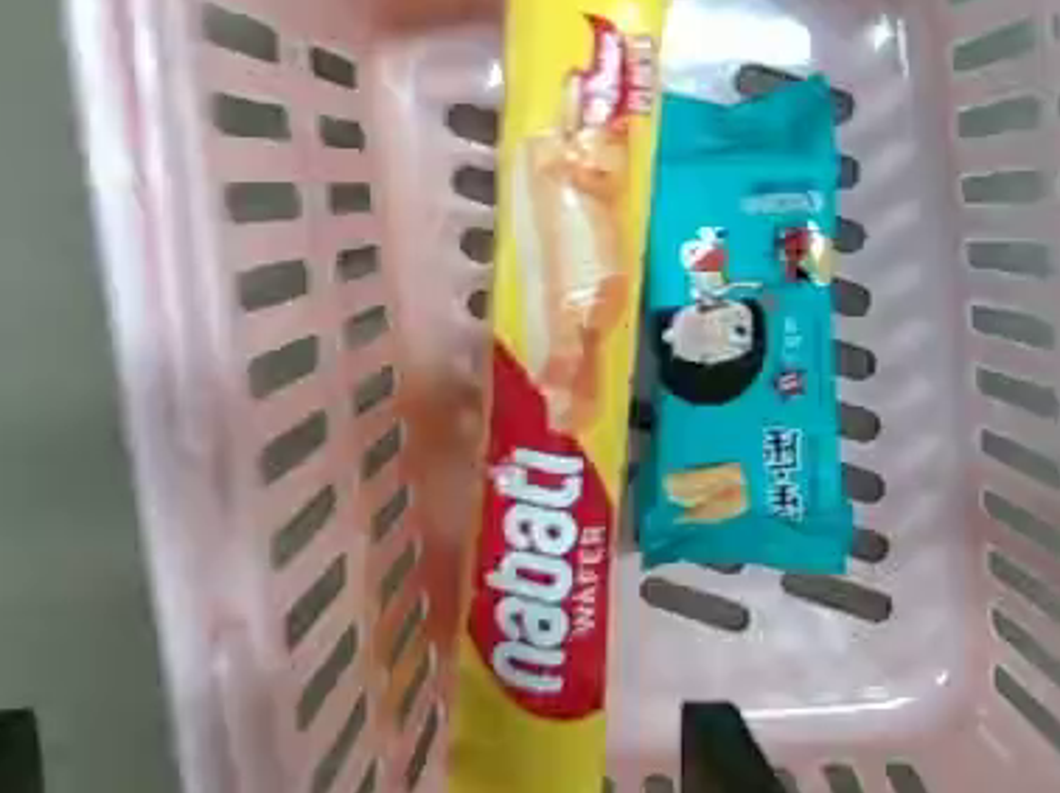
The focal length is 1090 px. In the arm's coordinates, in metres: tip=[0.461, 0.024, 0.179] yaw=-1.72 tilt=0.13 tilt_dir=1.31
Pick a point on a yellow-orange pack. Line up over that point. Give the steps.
Yellow-orange pack: at (562, 469)
Spot straight below the gripper: (479, 456)
Gap right in the picture: about 0.026 m
Gap up in the picture: about 0.018 m
Picture right, in the arm's axes = (cos(yaw), sin(yaw)) = (cos(-1.72), sin(-1.72)) = (-0.149, -0.989)
Picture up, in the arm's axes = (-sin(yaw), cos(yaw)) = (0.989, -0.149)
Move = gap right * picture right + gap up * picture up = 0.026 * (-0.149, -0.989) + 0.018 * (0.989, -0.149) = (0.014, -0.028) m
New position = tip + move = (0.461, 0.024) + (0.014, -0.028) = (0.475, -0.004) m
Distance to move = sqrt(0.014^2 + (-0.028)^2) = 0.031 m
Lined up before the move (within 0.02 m)? 0.031 >= 0.02, so no
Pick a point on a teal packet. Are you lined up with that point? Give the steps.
Teal packet: at (744, 357)
Spot straight below the gripper: (479, 456)
Gap right in the picture: about 0.071 m
Gap up in the picture: about 0.035 m
Picture right, in the arm's axes = (cos(yaw), sin(yaw)) = (cos(-1.72), sin(-1.72)) = (-0.149, -0.989)
Picture up, in the arm's axes = (-sin(yaw), cos(yaw)) = (0.989, -0.149)
Move = gap right * picture right + gap up * picture up = 0.071 * (-0.149, -0.989) + 0.035 * (0.989, -0.149) = (0.024, -0.075) m
New position = tip + move = (0.461, 0.024) + (0.024, -0.075) = (0.485, -0.051) m
Distance to move = sqrt(0.024^2 + (-0.075)^2) = 0.079 m
Lined up (within 0.02 m)? 0.079 >= 0.02, so no
